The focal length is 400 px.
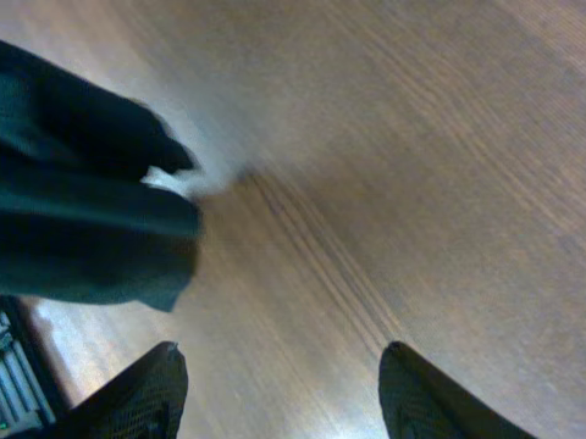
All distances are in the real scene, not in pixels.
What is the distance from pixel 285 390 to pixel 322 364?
4.5 cm

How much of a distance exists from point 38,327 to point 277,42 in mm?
430

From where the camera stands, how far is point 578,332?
0.302 m

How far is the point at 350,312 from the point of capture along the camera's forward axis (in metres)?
0.354

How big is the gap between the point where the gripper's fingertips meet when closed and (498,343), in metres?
0.285

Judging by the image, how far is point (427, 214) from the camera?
1.127 feet

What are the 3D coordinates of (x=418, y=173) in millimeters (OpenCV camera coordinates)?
(109, -40, 350)

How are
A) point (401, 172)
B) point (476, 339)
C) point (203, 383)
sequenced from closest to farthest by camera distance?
point (476, 339) < point (401, 172) < point (203, 383)

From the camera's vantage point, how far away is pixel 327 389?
1.158 ft

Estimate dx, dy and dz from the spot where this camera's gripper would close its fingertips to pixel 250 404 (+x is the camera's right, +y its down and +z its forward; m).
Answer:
(-0.037, 0.141, 0.279)

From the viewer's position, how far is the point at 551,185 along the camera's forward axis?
31.8cm

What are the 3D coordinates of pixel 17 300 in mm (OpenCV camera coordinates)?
(-341, 100, 476)

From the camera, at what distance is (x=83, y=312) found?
1.455 feet

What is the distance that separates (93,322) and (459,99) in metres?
0.440

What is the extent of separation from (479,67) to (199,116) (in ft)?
0.897

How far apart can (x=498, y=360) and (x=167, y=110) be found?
0.400 metres

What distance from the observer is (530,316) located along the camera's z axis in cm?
31.3

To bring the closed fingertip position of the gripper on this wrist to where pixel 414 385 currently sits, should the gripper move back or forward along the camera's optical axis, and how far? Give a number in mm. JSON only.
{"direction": "back", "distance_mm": 21}

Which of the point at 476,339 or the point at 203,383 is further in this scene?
the point at 203,383

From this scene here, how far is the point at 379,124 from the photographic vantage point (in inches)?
14.34

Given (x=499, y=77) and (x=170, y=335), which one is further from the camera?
(x=170, y=335)

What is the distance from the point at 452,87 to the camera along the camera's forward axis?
349 millimetres

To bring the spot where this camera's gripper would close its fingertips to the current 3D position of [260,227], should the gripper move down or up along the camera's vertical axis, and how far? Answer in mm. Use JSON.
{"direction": "up", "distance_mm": 27}

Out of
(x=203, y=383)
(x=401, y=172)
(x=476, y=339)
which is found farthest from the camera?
(x=203, y=383)

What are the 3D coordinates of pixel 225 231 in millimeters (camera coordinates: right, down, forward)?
(-69, 12, 400)

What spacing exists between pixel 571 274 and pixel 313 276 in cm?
20.4
